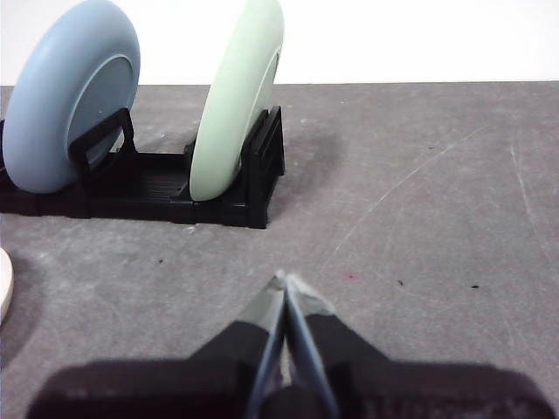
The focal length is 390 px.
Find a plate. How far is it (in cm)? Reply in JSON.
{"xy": [80, 74], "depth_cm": 32.6}
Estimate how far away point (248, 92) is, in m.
0.287
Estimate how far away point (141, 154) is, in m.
0.475
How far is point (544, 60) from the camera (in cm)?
67.5
